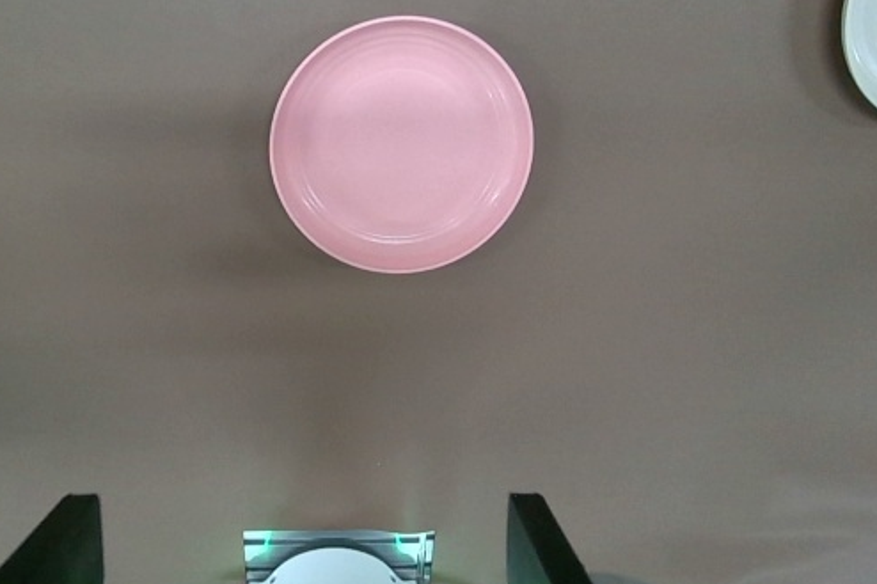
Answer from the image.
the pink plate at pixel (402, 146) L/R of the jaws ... right
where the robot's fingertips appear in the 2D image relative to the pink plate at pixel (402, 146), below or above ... below
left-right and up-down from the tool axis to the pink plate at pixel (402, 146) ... right 5.0 centimeters, up 10.9 centimeters
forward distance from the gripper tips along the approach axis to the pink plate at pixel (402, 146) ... 38.6 centimeters
